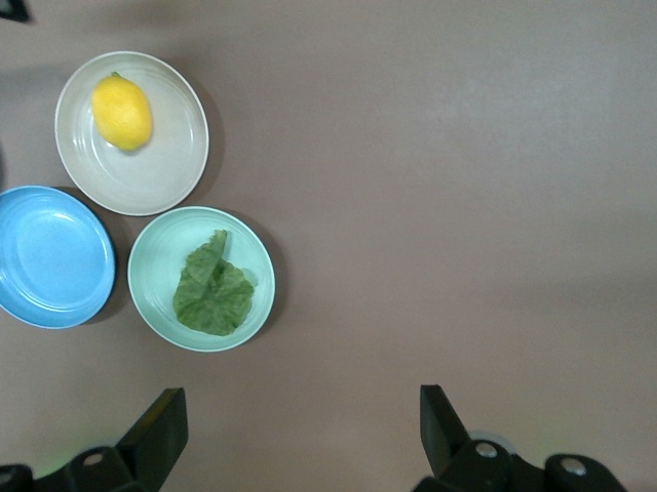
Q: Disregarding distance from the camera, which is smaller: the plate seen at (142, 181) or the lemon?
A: the lemon
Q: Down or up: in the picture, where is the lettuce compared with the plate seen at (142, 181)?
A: down
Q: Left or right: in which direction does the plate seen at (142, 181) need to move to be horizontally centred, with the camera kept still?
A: right
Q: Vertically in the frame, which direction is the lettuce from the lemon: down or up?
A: down
